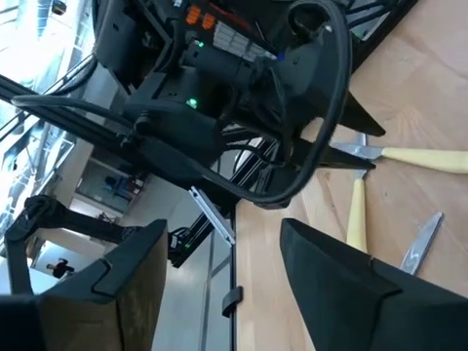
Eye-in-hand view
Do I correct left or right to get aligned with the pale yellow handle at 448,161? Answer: right
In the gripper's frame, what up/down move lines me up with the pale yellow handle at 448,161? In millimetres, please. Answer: down: 33 mm
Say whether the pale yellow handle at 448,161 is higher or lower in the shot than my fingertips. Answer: higher
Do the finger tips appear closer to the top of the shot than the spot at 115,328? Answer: yes
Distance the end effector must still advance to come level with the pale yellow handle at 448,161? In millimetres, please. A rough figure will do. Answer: 185 mm
